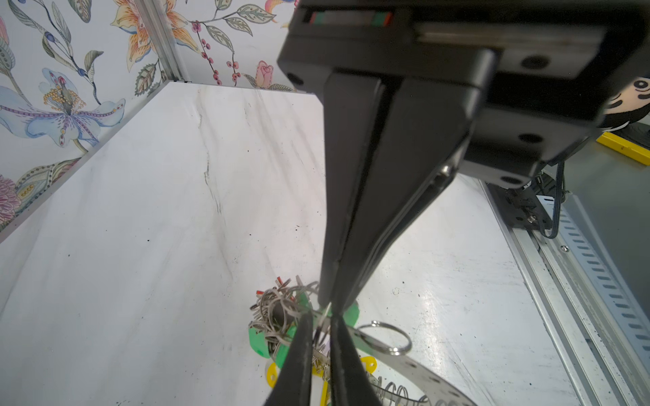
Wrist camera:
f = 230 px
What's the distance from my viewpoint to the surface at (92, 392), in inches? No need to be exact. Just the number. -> 9
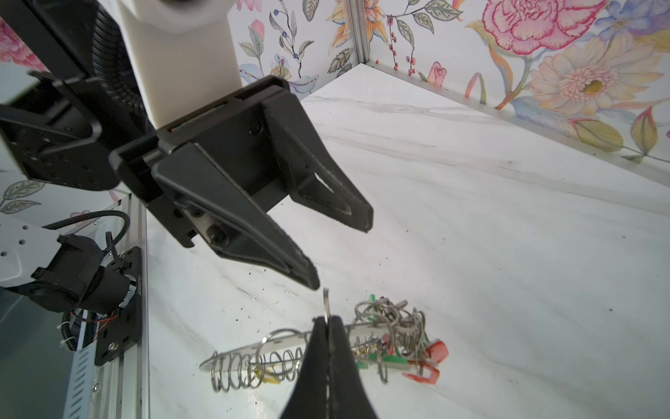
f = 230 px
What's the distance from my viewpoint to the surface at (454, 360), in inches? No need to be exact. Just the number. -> 10
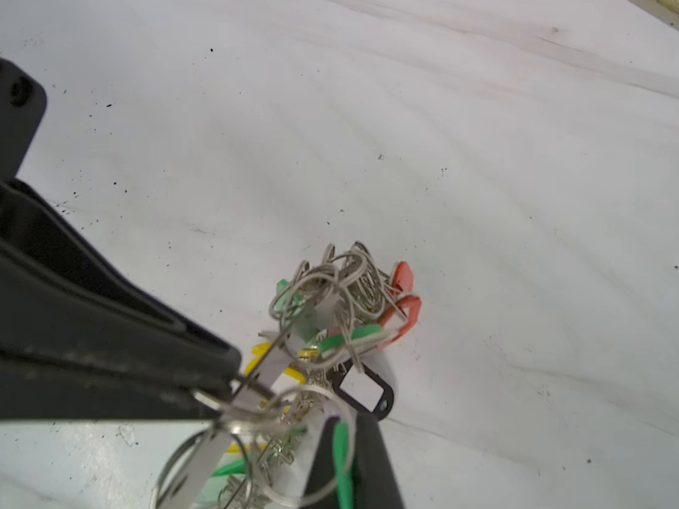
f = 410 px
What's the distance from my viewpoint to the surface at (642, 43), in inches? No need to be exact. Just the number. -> 13
